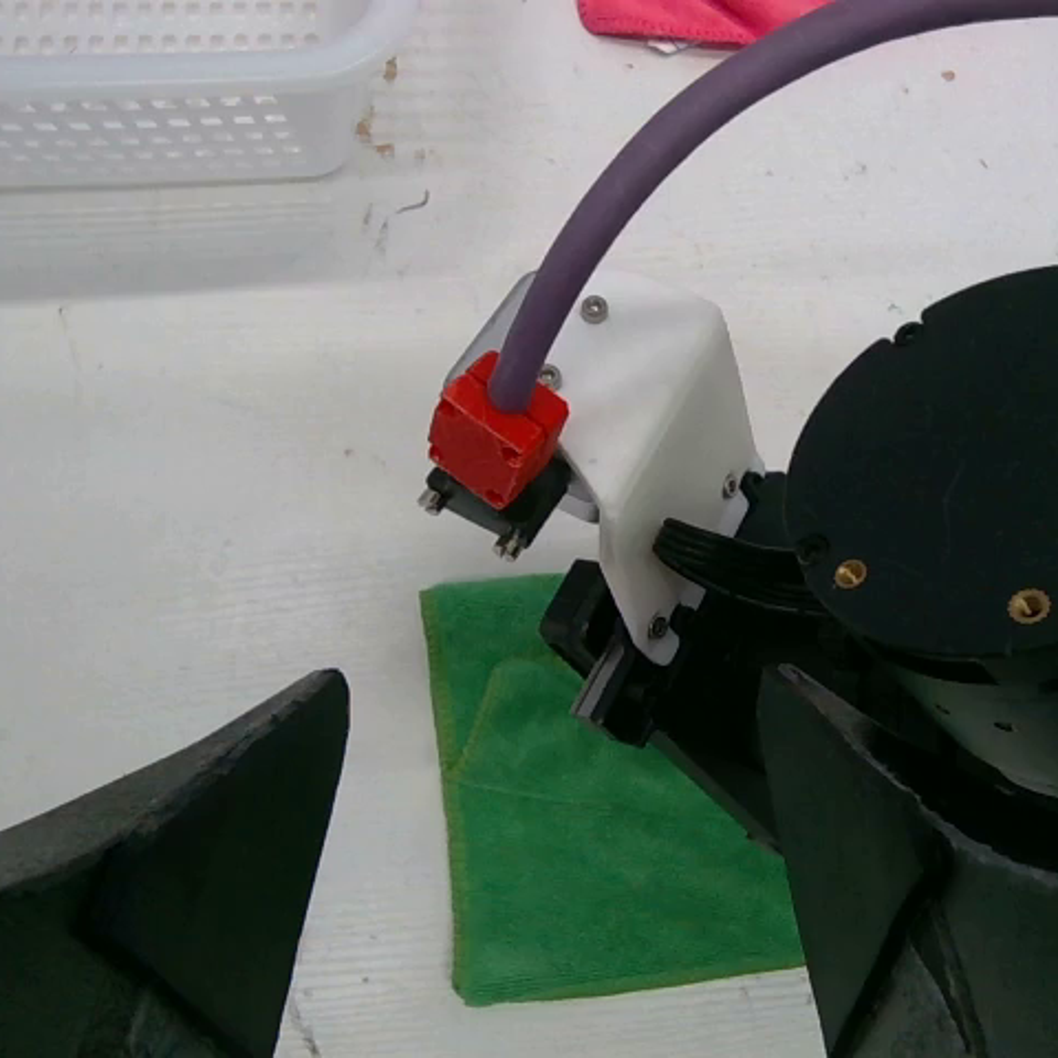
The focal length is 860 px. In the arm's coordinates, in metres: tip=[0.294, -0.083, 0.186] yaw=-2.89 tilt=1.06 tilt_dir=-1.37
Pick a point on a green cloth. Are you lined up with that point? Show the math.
Green cloth: at (605, 880)
Spot straight below the gripper: (533, 704)
Gap right in the image ≈ 0.027 m
Gap up in the image ≈ -0.062 m
Image right, in the arm's axes = (cos(yaw), sin(yaw)) = (cos(-2.89), sin(-2.89)) = (-0.969, -0.249)
Image up, in the arm's axes = (-sin(yaw), cos(yaw)) = (0.249, -0.969)
Move = gap right · image right + gap up · image up = 0.027 · (-0.969, -0.249) + (-0.062) · (0.249, -0.969) = (-0.042, 0.053) m
New position = tip + move = (0.294, -0.083) + (-0.042, 0.053) = (0.252, -0.030) m
Length of the move = √((-0.042)² + 0.053²) = 0.068 m
Lined up (within 0.02 m)? 0.068 ≥ 0.02, so no
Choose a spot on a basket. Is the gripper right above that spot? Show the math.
Basket: at (7, 93)
Spot straight below the gripper: (533, 704)
Gap right in the image ≈ -0.155 m
Gap up in the image ≈ 0.166 m
Image right, in the arm's axes = (cos(yaw), sin(yaw)) = (cos(-2.89), sin(-2.89)) = (-0.969, -0.249)
Image up, in the arm's axes = (-sin(yaw), cos(yaw)) = (0.249, -0.969)
Move = gap right · image right + gap up · image up = -0.155 · (-0.969, -0.249) + 0.166 · (0.249, -0.969) = (0.192, -0.122) m
New position = tip + move = (0.294, -0.083) + (0.192, -0.122) = (0.486, -0.205) m
Length of the move = √(0.192² + (-0.122)²) = 0.227 m
Lined up (within 0.02 m)? 0.227 ≥ 0.02, so no
